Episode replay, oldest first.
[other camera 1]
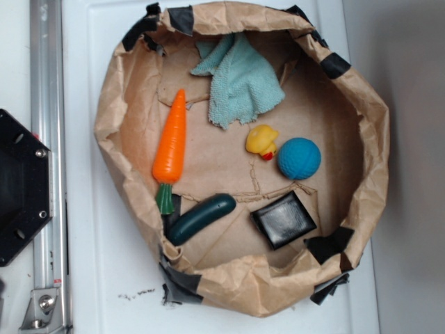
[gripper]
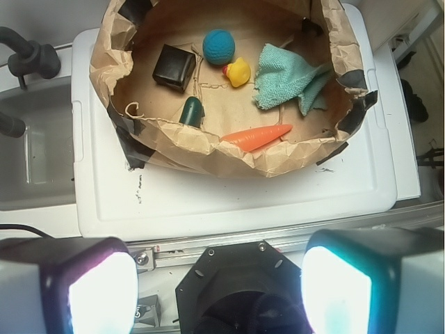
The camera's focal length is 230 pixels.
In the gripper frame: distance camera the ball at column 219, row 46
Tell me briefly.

From where the picture was taken, the ball at column 219, row 46 is about 272mm away.

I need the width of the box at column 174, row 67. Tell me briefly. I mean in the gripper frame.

For the box at column 174, row 67, the width is 46mm.

